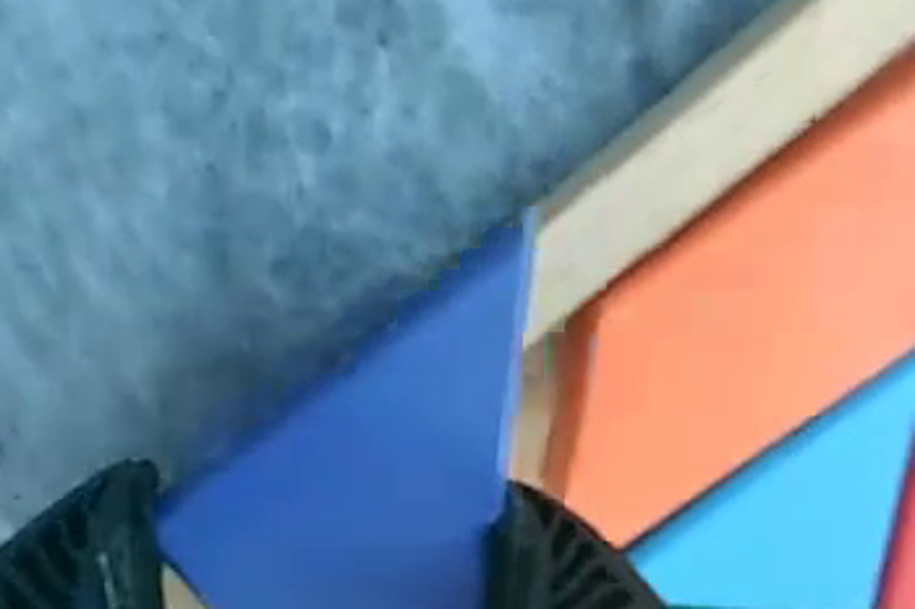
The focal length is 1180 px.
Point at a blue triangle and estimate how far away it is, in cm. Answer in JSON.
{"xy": [333, 539], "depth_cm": 11.5}
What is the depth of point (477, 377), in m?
0.111
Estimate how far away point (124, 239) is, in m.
0.129
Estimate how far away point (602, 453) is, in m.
0.127
